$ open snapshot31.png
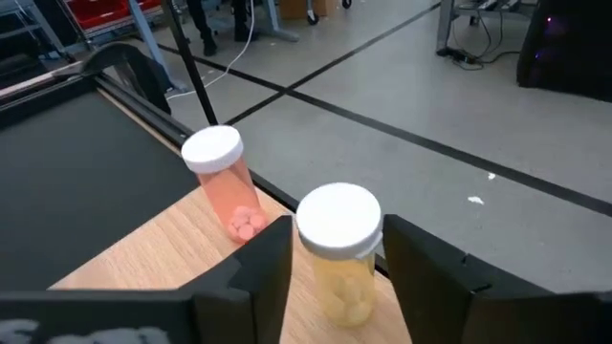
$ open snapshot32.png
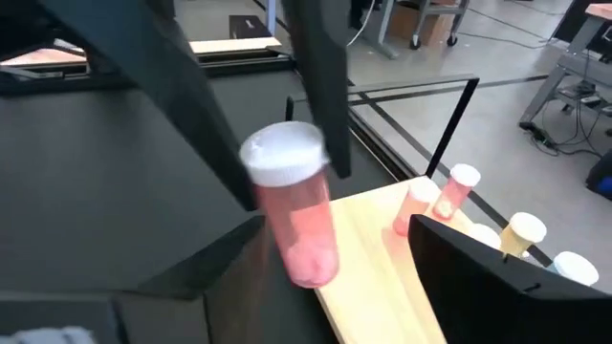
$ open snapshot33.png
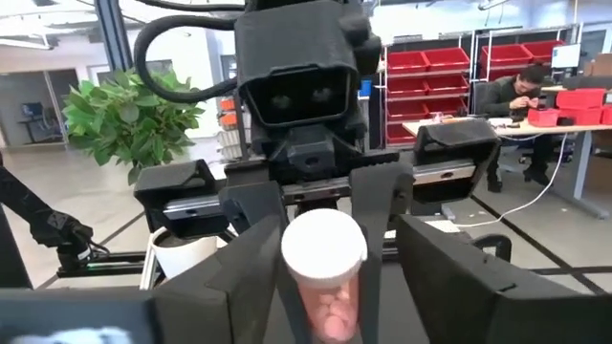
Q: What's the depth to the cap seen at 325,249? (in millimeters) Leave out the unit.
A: 97
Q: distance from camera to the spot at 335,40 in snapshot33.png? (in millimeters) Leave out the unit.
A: 127
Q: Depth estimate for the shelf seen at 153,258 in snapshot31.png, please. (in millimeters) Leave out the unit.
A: 173
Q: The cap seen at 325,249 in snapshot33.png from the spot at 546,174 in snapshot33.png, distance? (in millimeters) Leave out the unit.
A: 3723
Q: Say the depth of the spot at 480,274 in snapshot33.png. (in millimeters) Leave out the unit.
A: 63
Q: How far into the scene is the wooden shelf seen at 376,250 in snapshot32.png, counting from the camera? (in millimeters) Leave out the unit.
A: 301
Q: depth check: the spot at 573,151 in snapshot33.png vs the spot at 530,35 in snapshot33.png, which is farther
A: spot at 530,35 in snapshot33.png
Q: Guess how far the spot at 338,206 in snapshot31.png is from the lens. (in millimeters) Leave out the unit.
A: 101
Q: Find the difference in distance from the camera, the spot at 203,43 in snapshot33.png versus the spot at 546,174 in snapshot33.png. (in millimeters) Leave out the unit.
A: 1533
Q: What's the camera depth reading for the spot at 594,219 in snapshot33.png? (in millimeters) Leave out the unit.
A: 2453
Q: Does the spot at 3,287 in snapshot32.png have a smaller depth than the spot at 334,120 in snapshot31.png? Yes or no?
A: Yes
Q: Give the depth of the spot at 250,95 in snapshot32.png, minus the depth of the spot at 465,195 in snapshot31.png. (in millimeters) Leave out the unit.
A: -734
